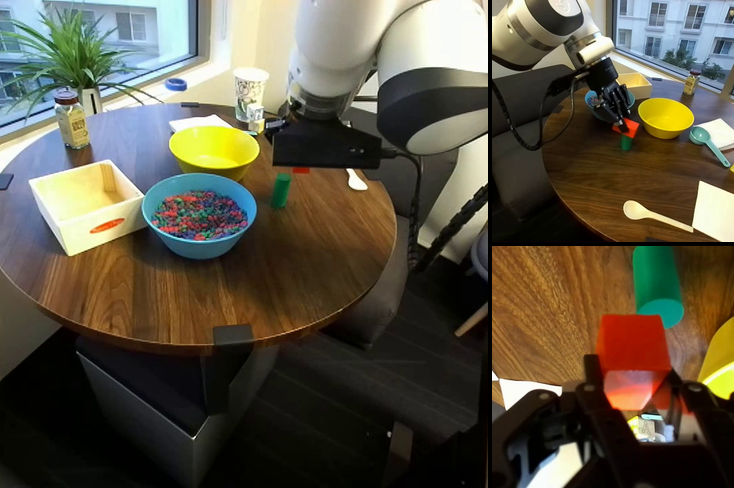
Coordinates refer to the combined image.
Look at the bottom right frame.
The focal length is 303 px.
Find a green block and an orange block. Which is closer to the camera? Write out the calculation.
Green block: pixel (656, 277), depth ≈ 18.9 cm
Orange block: pixel (632, 343), depth ≈ 14.0 cm
Comparison: 14.0 < 18.9
Answer: orange block
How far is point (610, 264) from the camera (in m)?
0.235
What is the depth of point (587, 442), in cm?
10.6
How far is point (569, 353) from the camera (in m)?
0.342
